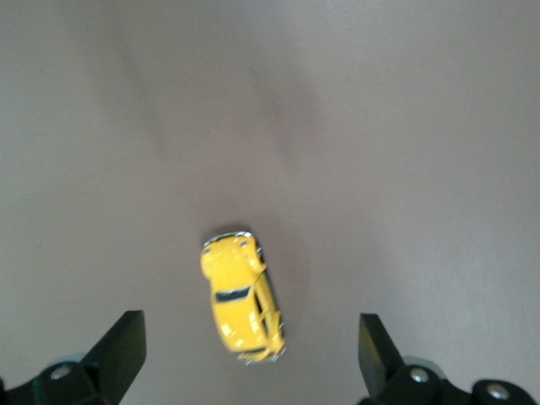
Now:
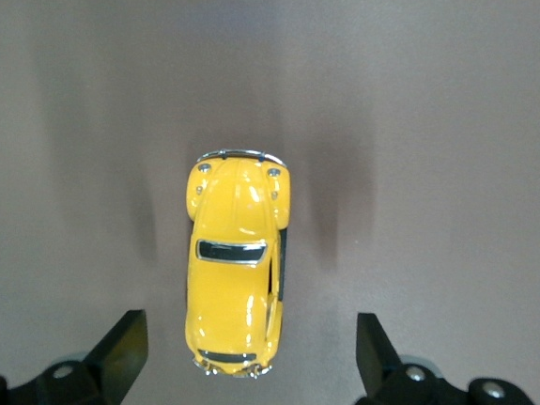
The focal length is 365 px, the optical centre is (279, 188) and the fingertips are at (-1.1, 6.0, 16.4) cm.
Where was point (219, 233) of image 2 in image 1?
[223, 286]
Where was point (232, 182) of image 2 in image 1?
[223, 256]
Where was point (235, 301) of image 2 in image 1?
[242, 321]
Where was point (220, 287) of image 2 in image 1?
[232, 315]
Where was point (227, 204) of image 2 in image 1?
[223, 269]
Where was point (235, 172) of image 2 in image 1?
[223, 249]
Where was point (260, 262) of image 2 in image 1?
[249, 296]
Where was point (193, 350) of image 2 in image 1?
[231, 353]
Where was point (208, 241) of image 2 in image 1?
[219, 293]
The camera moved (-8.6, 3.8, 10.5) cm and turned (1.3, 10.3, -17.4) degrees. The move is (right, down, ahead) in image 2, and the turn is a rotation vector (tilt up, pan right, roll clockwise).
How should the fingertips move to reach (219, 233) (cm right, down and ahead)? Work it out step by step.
Match in image 1: (223, 286)
Lens distortion: small
Without the rotation = (223, 286) rotated by (-1.3, -10.3, 17.4) degrees = (123, 267)
Parallax in x = 123 − 219 = -96 px
Pixels from centre = 123 − 279 = -156 px
Depth = (focal length × move right − pixels from centre × move ahead) / parallax = (365 × (-8.6) − (-156) × 10.5) / (-96) = (-3139 − (-1638)) / (-96) = -1501 / (-96) = 15.6 cm
Right of the camera = (x − centre x) × depth / focal length = (219 − 279) × 15.6 / 365 = -2.6 cm
Down from the camera = (y − centre y) × depth / focal length = (233 − 188) × 15.6 / 365 = 1.9 cm
From the fingertips = (right, down, depth) − fingertips = (-2.6, 1.9, 15.6) − (-1.1, 6.0, 16.4) = (-1.5, -4.1, -0.8) cm
Would closing now pinch that exact spot? no
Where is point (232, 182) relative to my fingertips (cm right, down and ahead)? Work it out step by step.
Match in image 1: (223, 256)
Lens distortion: small
Without the rotation = (223, 256) rotated by (-1.3, -10.3, 17.4) degrees = (133, 237)
Parallax in x = 133 − 232 = -99 px
Pixels from centre = 133 − 279 = -146 px
Depth = (focal length × move right − pixels from centre × move ahead) / parallax = (365 × (-8.6) − (-146) × 10.5) / (-99) = (-3139 − (-1533)) / (-99) = -1606 / (-99) = 16.2 cm
Right of the camera = (x − centre x) × depth / focal length = (232 − 279) × 16.2 / 365 = -2.1 cm
Down from the camera = (y − centre y) × depth / focal length = (182 − 188) × 16.2 / 365 = -0.3 cm
From the fingertips = (right, down, depth) − fingertips = (-2.1, -0.3, 16.2) − (-1.1, 6.0, 16.4) = (-1.0, -6.3, -0.2) cm
Would closing now pinch that exact spot? no
